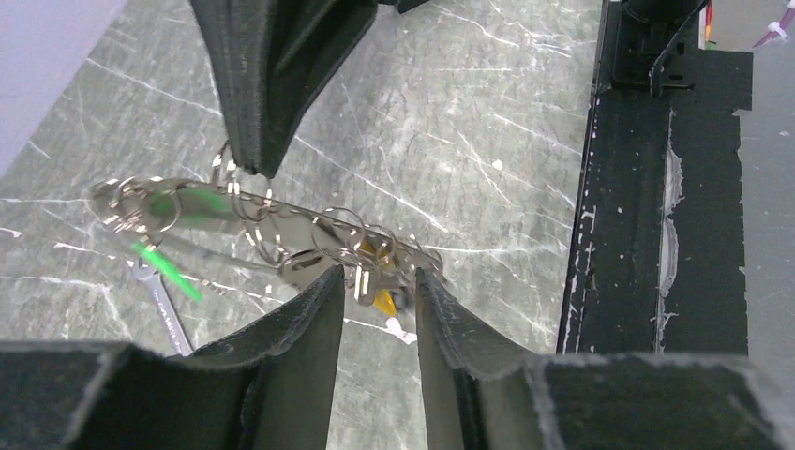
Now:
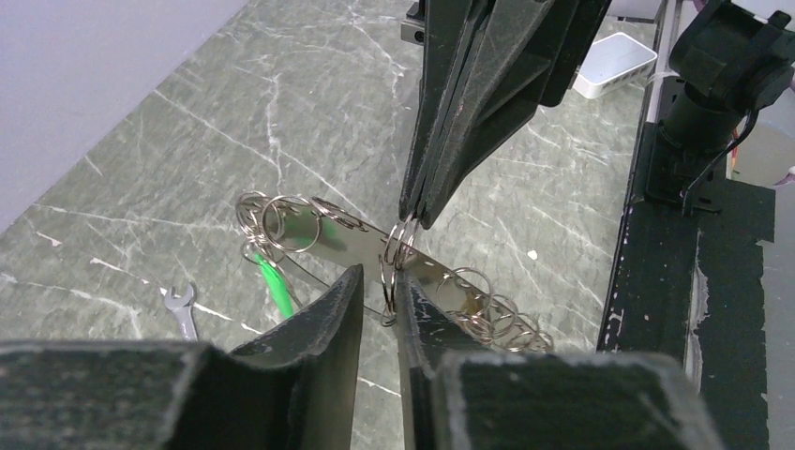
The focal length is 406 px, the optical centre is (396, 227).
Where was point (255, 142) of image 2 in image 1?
[200, 96]
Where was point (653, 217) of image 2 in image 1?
[622, 105]
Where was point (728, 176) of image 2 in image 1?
[702, 46]
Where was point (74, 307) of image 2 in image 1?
[47, 293]
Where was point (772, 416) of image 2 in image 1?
[750, 288]
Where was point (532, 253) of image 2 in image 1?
[497, 163]
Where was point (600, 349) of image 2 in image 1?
[573, 250]
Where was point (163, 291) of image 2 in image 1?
[130, 263]
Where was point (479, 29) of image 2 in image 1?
moved
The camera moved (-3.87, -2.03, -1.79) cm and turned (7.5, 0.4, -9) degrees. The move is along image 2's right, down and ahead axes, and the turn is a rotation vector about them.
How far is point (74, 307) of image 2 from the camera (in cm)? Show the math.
In image 1: (47, 293)
Lens distortion: small
With the camera's turn undone = (47, 293) rotated by (-7.5, -0.4, 9) degrees = (24, 291)
Shift in x = 24 - 74 = -50 px
Pixels from centre = 24 - 396 = -372 px
Depth = (focal length * move right - pixels from centre * move ahead) / shift = (406 * (-3.87) - (-372) * (-1.79)) / (-50) = (-1571.22 - 665.88) / (-50) = -2237.1 / (-50) = 44.7 cm
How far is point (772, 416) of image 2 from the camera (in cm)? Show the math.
In image 1: (750, 288)
Lens distortion: small
With the camera's turn undone = (750, 288) rotated by (-7.5, -0.4, 9) degrees = (740, 400)
Shift in x = 740 - 772 = -32 px
Pixels from centre = 740 - 396 = 344 px
Depth = (focal length * move right - pixels from centre * move ahead) / shift = (406 * (-3.87) - 344 * (-1.79)) / (-32) = (-1571.22 - (-615.76)) / (-32) = -955.46 / (-32) = 29.9 cm
